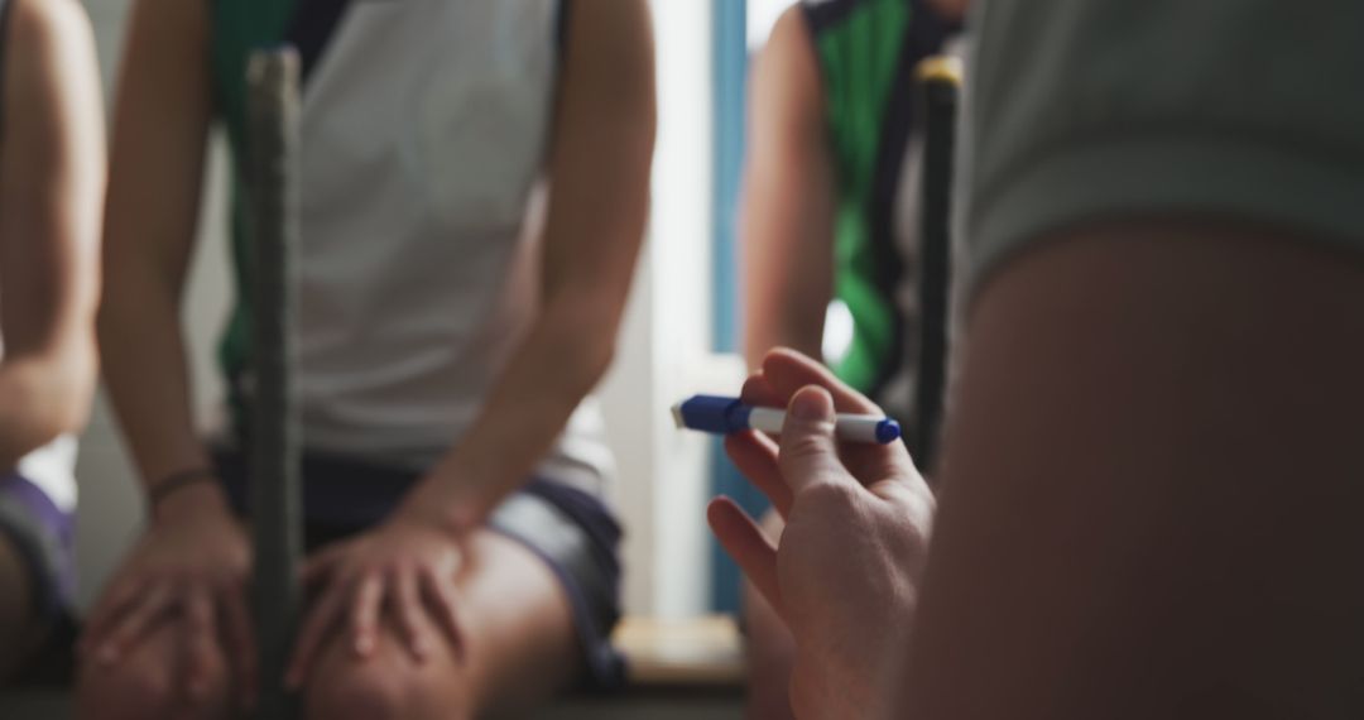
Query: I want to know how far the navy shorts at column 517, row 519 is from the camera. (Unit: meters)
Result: 1.90 m
